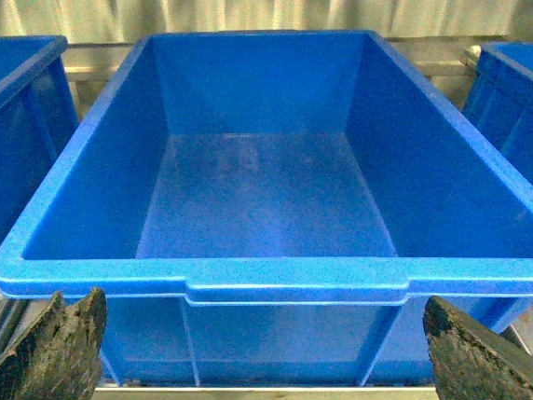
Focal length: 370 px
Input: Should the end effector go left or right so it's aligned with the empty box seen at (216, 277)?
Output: For the empty box seen at (216, 277), it's left.
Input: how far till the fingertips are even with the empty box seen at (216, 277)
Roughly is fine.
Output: 8 centimetres ahead.
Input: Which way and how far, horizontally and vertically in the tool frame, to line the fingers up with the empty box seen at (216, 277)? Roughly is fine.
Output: Go 2 centimetres to the left and 5 centimetres down.
